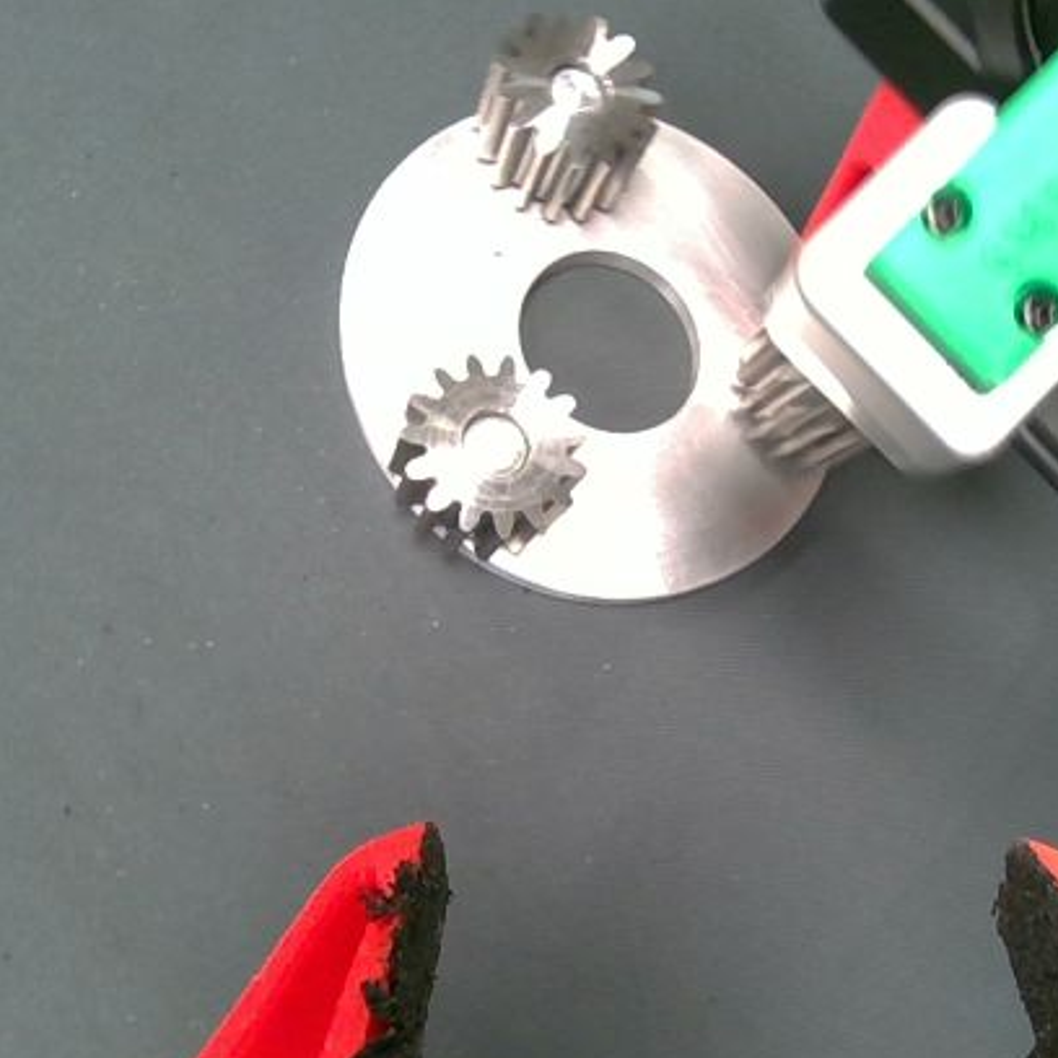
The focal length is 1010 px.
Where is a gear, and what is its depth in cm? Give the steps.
Location: (566, 115)
Endpoints: (488, 77), (641, 153)
Size in the image = √((641 − 488)² + (153 − 77)²) = 171 px
True size ≈ 4.2 cm
Distance = focal length × true size ÷ size in the image = 1010 × 4.2 ÷ 171 = 24.8 cm
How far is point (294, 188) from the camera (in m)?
0.251
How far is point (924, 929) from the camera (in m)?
0.275
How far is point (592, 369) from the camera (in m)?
0.270
